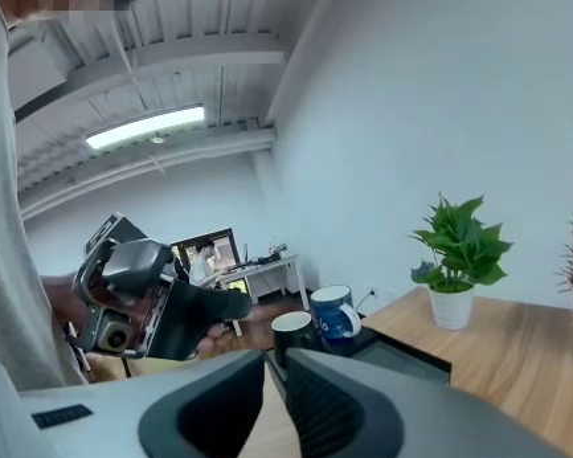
(1) What's the depth of the black cup located at <293, 328> in this frame? Tell me briefly.
Solution: 0.30m or so.
(2) From where the camera stands, is pixel <271, 211> or pixel <298, 164> closer? Tell me briefly.
Solution: Pixel <298, 164> is nearer the lens.
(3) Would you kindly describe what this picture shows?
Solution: A gripper's dark fingers point towards two mugs on a black tray beside a potted plant on a wooden table, with another handheld device on the left and a person near a desk in the background.
(4) In this picture, how far from the camera is pixel <253, 216>? Tell me briefly.
Solution: 3.48m from the camera.
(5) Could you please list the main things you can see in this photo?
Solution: Mugs, tray, potted plant, wooden table, grippers, ceiling light, person, desk.
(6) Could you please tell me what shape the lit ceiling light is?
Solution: The ceiling light is a long, narrow rectangle.
